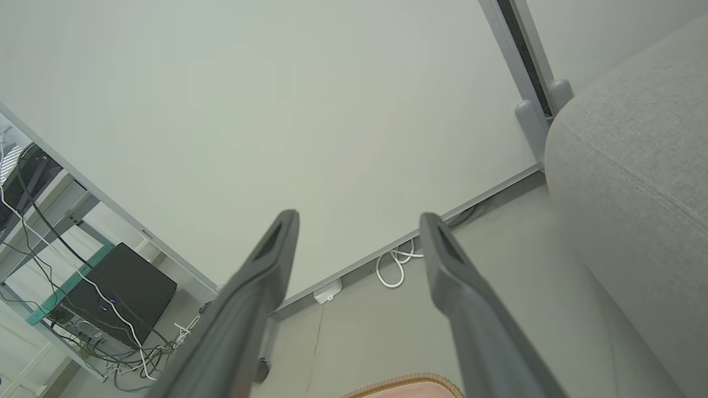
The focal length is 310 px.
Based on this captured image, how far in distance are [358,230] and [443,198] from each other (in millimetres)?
237

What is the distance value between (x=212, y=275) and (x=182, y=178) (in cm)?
32.5

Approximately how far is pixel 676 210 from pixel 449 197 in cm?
56.2

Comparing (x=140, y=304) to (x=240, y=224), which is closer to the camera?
(x=240, y=224)

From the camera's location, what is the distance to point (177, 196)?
0.786 metres

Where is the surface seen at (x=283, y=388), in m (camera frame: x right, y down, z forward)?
(-0.187, 0.504, 0.801)

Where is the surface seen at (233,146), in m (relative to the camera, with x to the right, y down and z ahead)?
(-0.278, -0.120, 0.716)

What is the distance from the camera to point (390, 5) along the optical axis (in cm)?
57.0

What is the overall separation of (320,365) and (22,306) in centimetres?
169.0

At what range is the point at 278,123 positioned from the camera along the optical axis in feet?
2.252

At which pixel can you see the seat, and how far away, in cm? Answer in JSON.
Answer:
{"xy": [665, 170], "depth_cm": 22.8}

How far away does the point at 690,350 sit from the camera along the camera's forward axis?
0.214 metres

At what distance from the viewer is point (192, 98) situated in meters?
0.663

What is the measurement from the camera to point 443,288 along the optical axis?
7.7 cm

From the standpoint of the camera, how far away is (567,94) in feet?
2.076

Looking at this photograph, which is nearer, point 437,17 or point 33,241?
point 437,17

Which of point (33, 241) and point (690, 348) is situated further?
point (33, 241)

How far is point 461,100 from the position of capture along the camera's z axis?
652 millimetres
